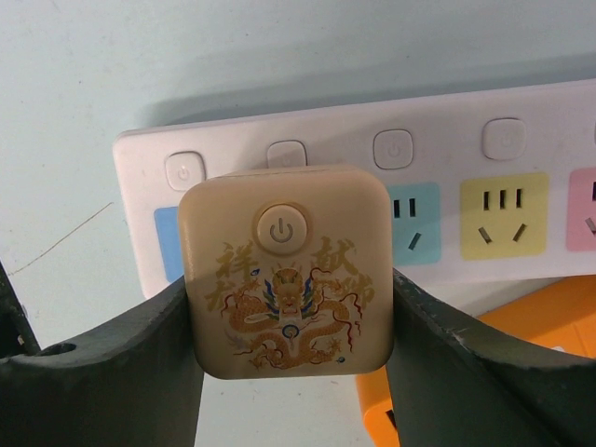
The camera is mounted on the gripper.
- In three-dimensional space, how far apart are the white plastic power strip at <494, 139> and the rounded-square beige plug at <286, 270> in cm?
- 10.2 centimeters.
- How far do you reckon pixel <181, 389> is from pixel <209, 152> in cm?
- 9.3 centimeters.
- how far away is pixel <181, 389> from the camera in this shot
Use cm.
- 10.3 centimeters.
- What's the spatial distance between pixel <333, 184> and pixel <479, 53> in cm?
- 11.8 centimeters.
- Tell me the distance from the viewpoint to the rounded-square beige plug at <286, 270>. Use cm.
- 10.5 centimeters.
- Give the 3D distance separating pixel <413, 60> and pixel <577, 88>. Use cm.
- 6.4 centimeters.
